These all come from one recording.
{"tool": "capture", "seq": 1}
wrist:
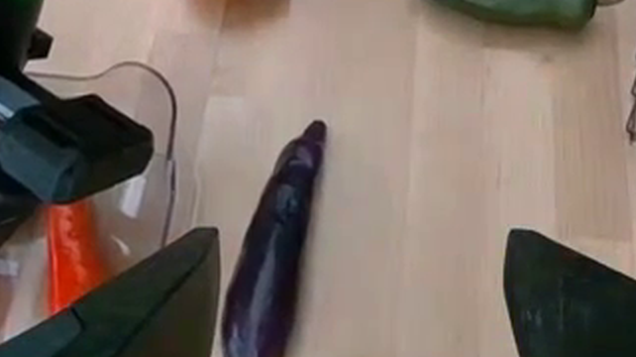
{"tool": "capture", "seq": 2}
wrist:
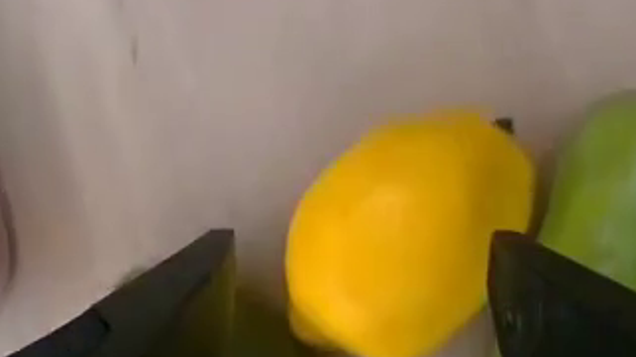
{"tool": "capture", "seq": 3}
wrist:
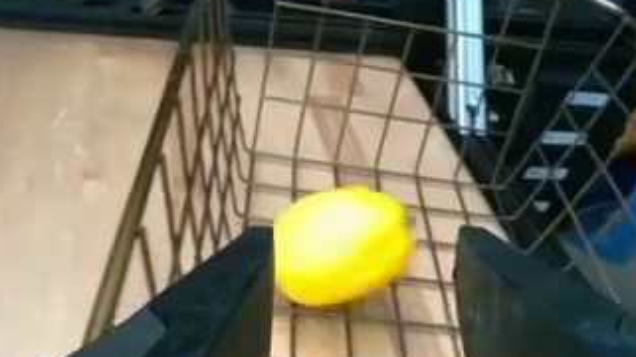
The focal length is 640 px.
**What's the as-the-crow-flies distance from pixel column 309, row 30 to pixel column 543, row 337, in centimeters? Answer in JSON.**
{"result_cm": 45.0}

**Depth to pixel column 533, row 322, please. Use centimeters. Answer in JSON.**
{"result_cm": 7.7}

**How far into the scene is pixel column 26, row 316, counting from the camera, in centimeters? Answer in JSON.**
{"result_cm": 26.5}

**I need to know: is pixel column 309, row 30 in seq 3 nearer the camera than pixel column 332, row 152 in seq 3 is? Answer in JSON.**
{"result": false}

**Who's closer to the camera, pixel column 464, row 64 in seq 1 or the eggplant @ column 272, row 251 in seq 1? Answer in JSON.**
{"result": "eggplant @ column 272, row 251 in seq 1"}

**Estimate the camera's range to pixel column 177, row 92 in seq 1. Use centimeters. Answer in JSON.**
{"result_cm": 44.1}

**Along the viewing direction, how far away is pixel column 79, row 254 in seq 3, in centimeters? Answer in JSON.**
{"result_cm": 29.5}

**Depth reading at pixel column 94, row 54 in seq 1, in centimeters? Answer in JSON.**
{"result_cm": 45.2}

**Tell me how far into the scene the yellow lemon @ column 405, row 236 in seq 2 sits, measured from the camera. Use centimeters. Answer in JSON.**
{"result_cm": 13.7}

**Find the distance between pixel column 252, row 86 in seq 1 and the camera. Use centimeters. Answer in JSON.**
{"result_cm": 44.1}

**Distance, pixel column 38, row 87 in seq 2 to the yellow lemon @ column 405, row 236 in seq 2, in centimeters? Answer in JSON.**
{"result_cm": 12.6}

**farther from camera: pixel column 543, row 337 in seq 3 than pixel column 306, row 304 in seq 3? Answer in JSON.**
{"result": false}

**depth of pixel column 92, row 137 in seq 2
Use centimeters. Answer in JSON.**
{"result_cm": 19.3}

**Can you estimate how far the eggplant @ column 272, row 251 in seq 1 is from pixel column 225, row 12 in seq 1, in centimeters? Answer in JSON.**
{"result_cm": 19.2}

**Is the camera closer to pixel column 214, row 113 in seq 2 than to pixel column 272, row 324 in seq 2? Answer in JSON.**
{"result": false}

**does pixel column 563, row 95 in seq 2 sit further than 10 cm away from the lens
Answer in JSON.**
{"result": true}

